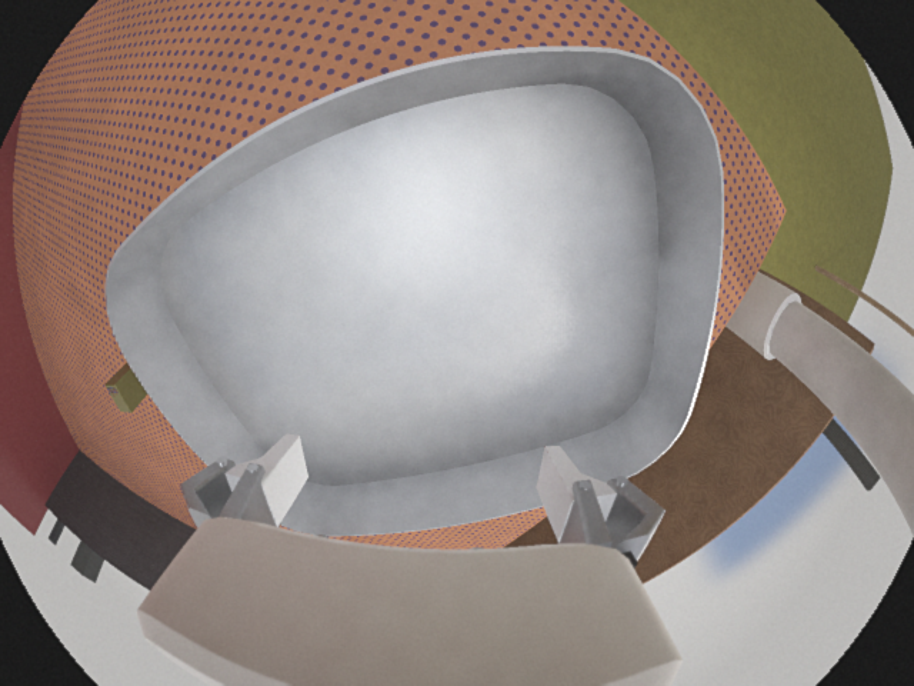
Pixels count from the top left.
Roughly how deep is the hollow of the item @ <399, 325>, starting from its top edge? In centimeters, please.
6.2

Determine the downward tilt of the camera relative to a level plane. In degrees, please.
59

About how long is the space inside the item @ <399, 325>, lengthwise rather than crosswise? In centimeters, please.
38.8

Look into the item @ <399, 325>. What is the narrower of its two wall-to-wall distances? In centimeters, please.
29.1

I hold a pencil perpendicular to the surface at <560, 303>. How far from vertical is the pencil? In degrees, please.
0

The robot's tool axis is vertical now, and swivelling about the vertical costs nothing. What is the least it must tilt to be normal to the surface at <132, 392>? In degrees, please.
90

